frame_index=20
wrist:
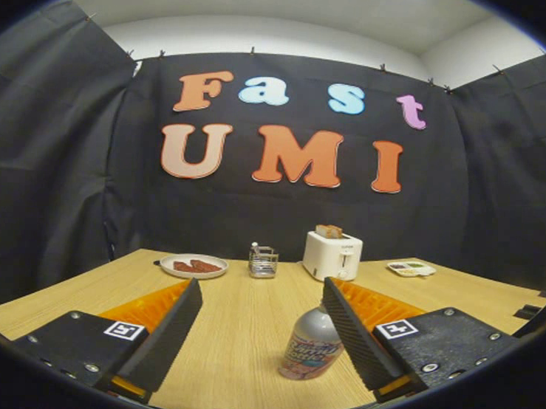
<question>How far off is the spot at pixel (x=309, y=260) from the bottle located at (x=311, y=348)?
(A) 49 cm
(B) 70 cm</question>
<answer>A</answer>
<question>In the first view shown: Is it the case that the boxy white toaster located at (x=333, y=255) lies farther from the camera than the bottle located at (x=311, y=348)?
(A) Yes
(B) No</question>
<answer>A</answer>
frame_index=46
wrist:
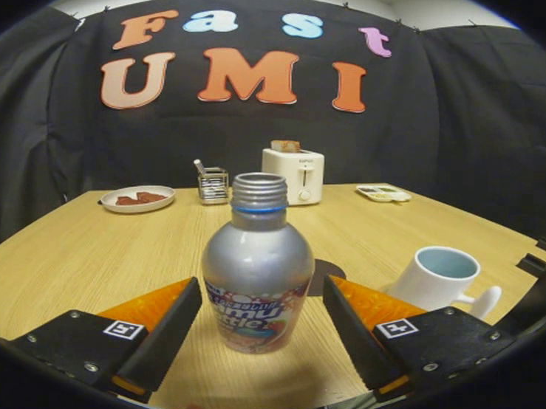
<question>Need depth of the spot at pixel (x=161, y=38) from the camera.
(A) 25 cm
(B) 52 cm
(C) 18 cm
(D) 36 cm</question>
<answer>B</answer>
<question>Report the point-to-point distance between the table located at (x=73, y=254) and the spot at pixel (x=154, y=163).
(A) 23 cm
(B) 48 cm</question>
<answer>B</answer>
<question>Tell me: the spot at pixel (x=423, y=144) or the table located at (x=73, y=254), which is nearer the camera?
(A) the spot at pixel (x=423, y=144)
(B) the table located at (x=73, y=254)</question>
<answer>B</answer>
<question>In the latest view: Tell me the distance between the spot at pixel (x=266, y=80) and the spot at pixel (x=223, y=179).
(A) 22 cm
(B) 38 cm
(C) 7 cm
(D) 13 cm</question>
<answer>B</answer>
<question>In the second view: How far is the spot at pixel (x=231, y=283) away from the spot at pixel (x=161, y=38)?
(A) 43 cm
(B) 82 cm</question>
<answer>B</answer>
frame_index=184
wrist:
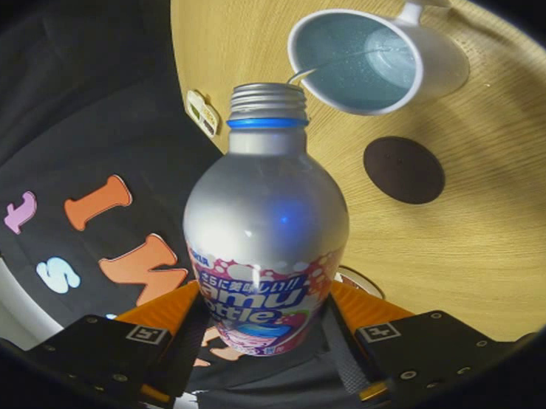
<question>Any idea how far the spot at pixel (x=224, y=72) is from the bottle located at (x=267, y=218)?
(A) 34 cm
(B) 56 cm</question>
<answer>A</answer>
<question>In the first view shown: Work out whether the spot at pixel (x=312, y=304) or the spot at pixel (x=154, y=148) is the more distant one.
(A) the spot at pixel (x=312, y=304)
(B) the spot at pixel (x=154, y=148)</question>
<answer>B</answer>
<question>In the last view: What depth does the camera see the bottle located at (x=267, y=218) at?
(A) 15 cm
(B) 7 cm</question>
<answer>B</answer>
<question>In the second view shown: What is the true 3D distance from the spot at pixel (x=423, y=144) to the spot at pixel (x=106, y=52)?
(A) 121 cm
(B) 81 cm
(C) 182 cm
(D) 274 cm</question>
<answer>A</answer>
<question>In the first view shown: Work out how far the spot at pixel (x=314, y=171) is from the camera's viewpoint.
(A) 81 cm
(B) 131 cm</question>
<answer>A</answer>
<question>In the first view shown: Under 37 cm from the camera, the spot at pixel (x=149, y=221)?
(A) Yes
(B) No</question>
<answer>B</answer>
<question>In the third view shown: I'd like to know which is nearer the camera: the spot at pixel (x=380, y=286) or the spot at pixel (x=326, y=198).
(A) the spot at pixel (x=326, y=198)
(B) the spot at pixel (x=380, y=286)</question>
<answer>A</answer>
